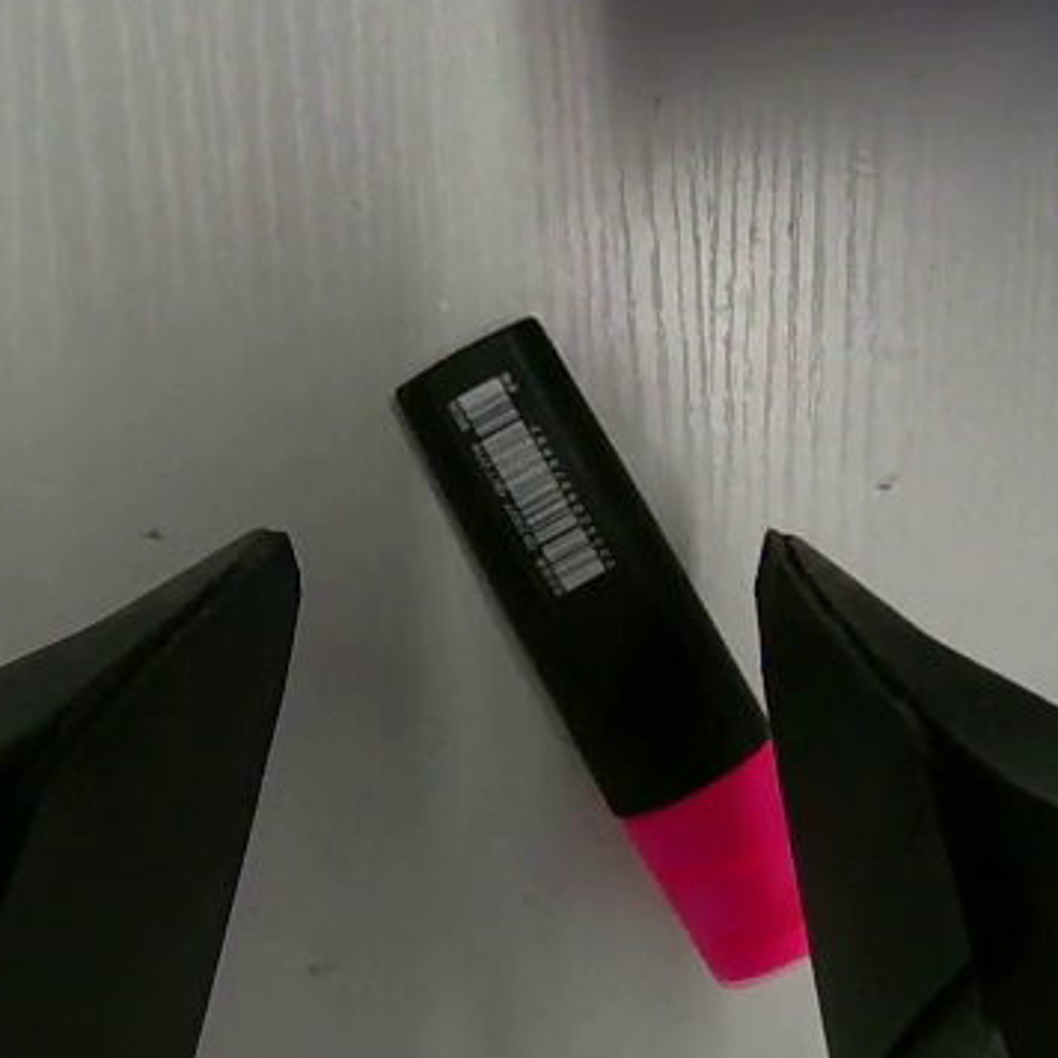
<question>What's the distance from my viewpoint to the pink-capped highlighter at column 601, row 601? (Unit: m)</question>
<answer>0.170 m</answer>
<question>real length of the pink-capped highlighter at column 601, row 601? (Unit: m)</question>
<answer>0.105 m</answer>
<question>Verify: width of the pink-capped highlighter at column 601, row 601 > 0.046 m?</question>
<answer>No</answer>
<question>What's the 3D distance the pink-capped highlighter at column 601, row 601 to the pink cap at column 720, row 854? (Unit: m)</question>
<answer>0.042 m</answer>
